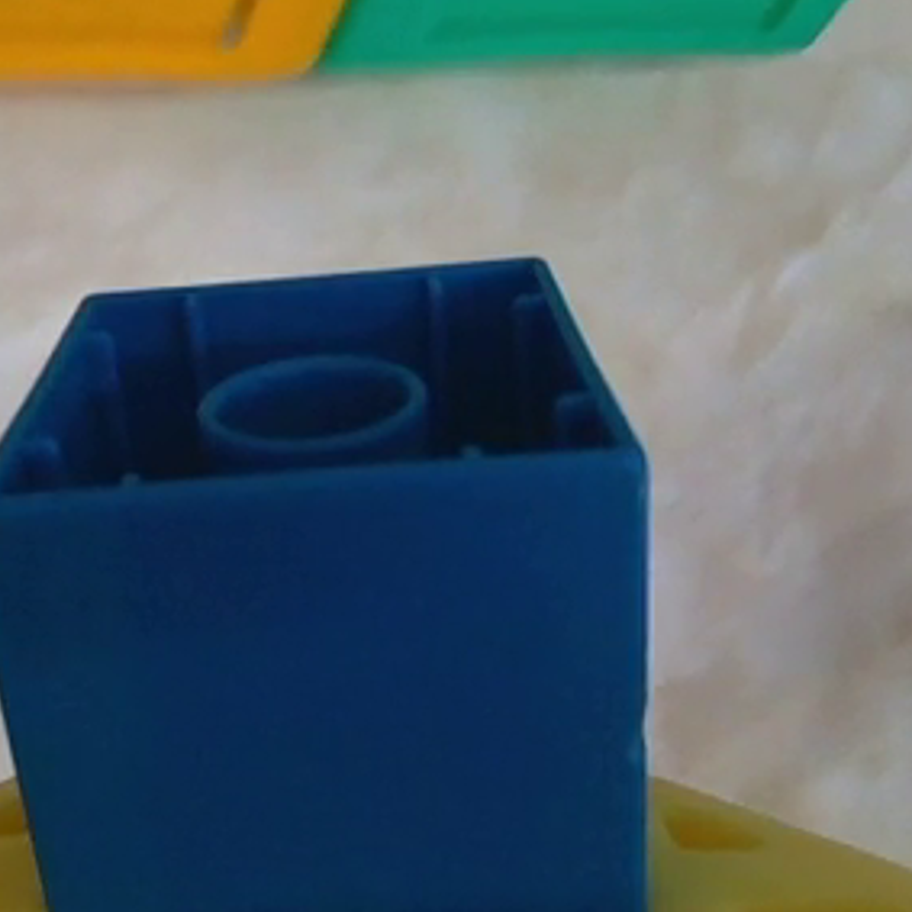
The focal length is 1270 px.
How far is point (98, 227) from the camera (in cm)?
21.4
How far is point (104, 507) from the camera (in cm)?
6.3
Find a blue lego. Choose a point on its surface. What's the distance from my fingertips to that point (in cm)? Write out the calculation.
Where the fingertips would meet: at (360, 837), depth ≈ 9.4 cm
Blue lego: at (310, 533), depth ≈ 6.4 cm
Forward = object depth − fingertip depth = 6.4 − 9.4 = -3.0 cm
Right of the fingertips ≈ -0.3 cm
Down from the fingertips ≈ -2.6 cm
Straight-line distance = √(forward² + right² + down²) = √((-3.0)² + (-0.3)² + (-2.6)²) = 4.0 cm
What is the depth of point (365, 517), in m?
0.064
